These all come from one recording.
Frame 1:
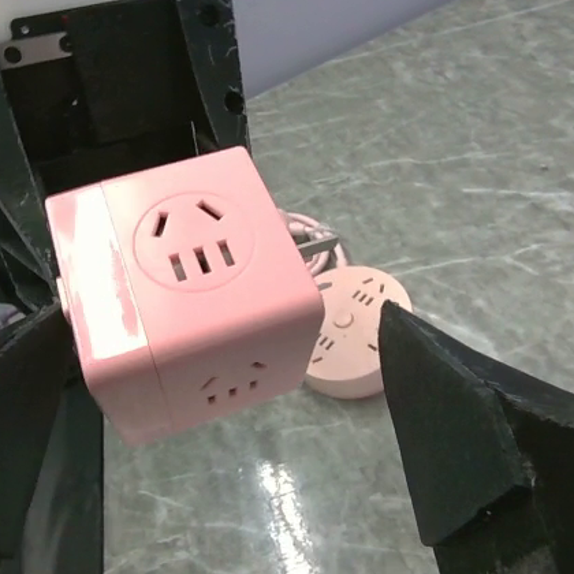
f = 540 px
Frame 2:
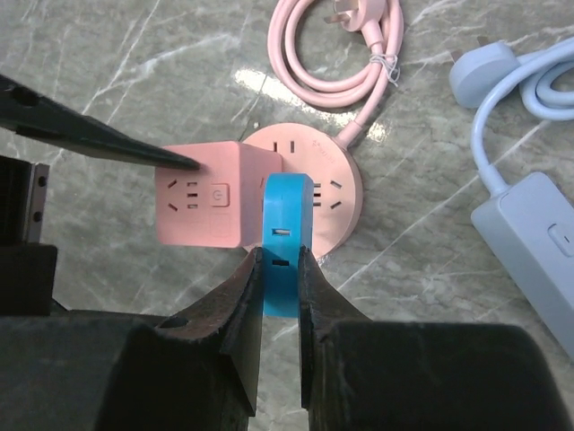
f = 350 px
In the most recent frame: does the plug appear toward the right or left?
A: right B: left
A

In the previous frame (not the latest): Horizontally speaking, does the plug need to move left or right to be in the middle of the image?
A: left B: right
B

